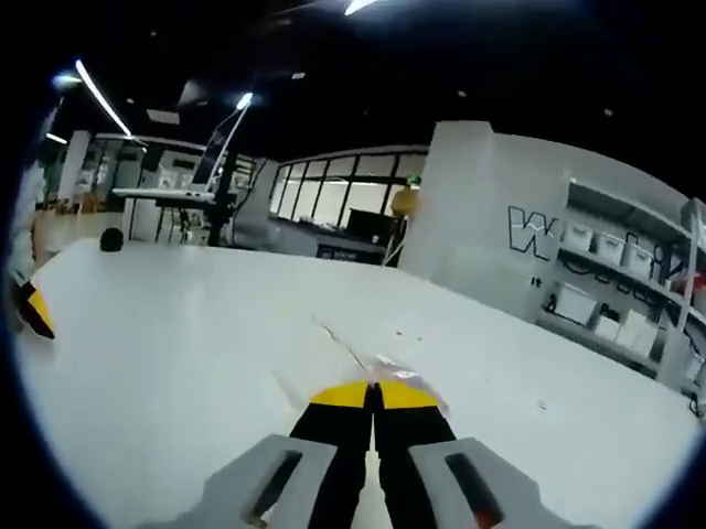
Q: Depth-wise, the spot at <466, 326> or the resealable bag near <386, 368>: which comes first?
A: the resealable bag near <386, 368>
B: the spot at <466, 326>
A: A
Q: distance camera the spot at <365, 406>
A: 0.05 m
B: 0.09 m
A: B
Q: how much farther is the spot at <335, 216> compared to the spot at <463, 163>
A: 2.13 m
B: 6.56 m
C: 3.74 m
D: 1.22 m
A: A
